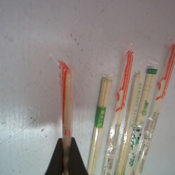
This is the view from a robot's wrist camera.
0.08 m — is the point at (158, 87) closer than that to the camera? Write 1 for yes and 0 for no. 0
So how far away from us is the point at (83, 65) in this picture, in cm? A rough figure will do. 11 cm
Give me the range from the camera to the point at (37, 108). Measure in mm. 102 mm
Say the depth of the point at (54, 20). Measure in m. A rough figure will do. 0.09 m
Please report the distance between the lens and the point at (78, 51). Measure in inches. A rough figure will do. 4 in
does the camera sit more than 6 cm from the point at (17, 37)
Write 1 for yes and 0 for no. 1
